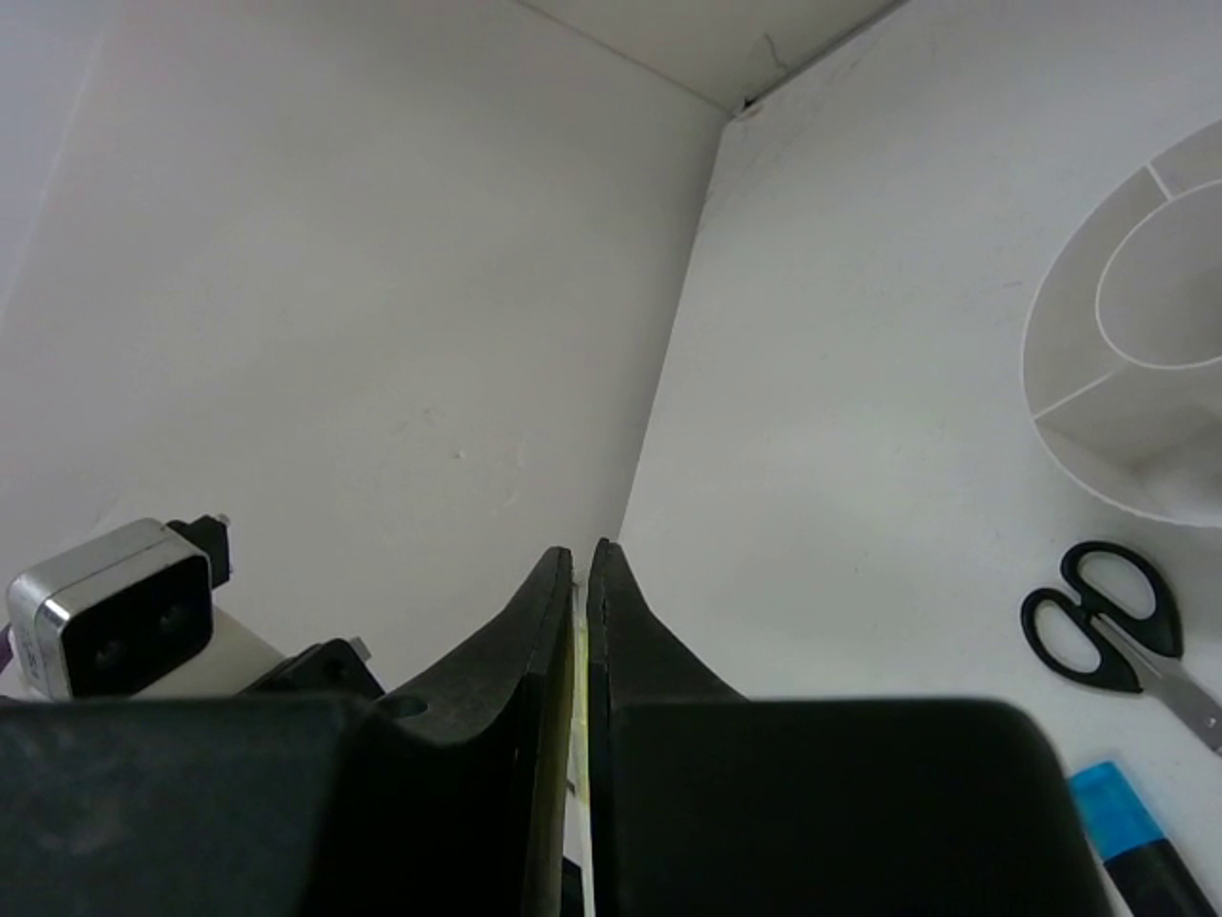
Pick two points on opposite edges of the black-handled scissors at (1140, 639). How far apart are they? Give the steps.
True size: about 5.0 cm
Endpoints: (1116, 690), (1167, 585)
Size in the image = sqrt((1167 - 1116)^2 + (690 - 585)^2) = 117 px
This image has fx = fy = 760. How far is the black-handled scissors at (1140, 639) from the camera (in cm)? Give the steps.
Depth = focal length * true size / size in the image = 760 * 5.0 / 117 = 32.5 cm
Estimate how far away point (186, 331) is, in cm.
64.2
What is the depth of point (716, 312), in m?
0.716
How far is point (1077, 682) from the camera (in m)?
0.335
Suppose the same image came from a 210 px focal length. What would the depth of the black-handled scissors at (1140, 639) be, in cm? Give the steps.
Depth = focal length * true size / size in the image = 210 * 5.0 / 117 = 9.0 cm
